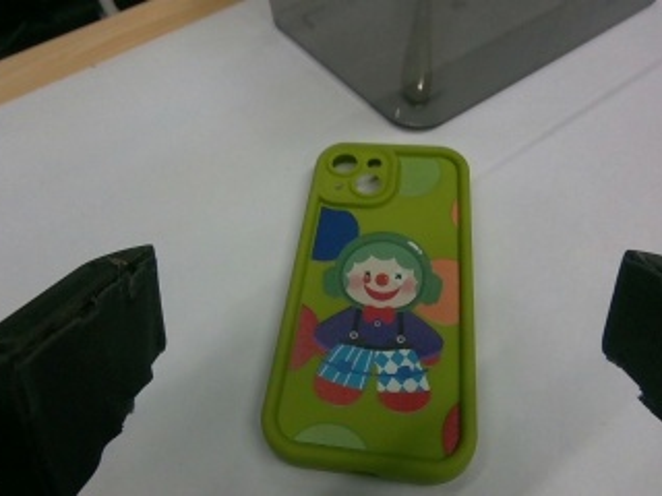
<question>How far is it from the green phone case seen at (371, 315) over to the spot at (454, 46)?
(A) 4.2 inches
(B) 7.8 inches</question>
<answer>(B)</answer>
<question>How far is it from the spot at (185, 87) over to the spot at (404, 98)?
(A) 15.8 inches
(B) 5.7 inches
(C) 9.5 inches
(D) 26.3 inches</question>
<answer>(B)</answer>
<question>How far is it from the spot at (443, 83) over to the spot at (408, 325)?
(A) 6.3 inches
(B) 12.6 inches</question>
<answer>(A)</answer>
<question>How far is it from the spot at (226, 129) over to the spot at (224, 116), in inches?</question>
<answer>0.4 inches</answer>
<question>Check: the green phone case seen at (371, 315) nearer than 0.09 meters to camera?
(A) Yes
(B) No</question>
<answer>(B)</answer>
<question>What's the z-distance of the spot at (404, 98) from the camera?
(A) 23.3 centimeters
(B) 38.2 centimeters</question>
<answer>(A)</answer>
